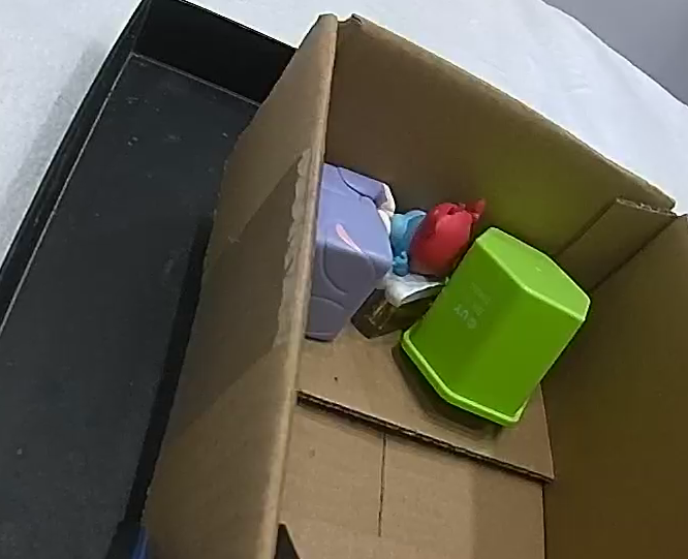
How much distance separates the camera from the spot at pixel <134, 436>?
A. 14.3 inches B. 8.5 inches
B. 8.5 inches
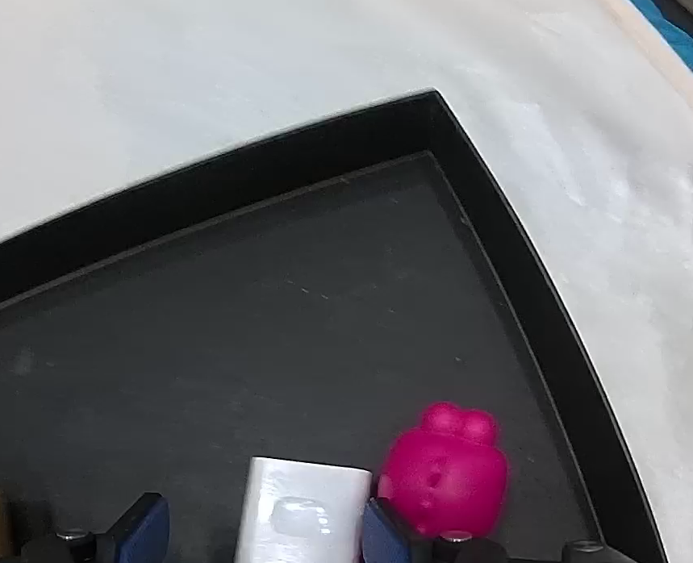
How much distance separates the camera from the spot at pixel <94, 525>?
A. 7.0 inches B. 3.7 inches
A. 7.0 inches
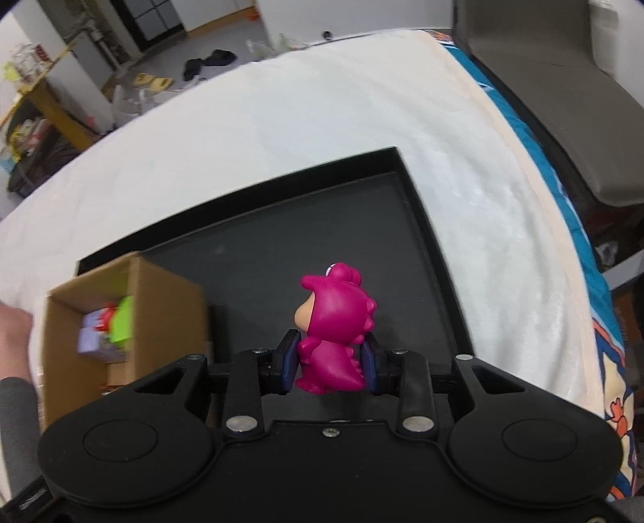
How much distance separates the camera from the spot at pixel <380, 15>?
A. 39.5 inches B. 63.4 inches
A. 39.5 inches
